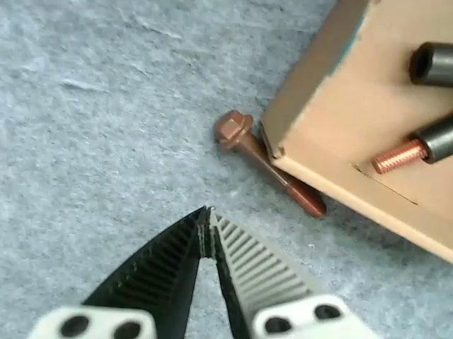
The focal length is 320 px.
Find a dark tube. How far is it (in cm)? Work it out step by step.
Position in the image: (432, 61)
Edge pixels: (431, 42), (431, 85)
Size in the image = 85 - 42 = 43 px
Actual size ≈ 1.7 cm
Depth = focal length · actual size / size in the image = 320 · 1.7 / 43 = 12.7 cm
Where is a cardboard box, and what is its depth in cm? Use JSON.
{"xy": [347, 105], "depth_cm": 14.8}
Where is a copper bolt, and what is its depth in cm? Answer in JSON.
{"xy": [231, 128], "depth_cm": 14.8}
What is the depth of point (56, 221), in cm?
17.7
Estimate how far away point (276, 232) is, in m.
0.178
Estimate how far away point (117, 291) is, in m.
0.084
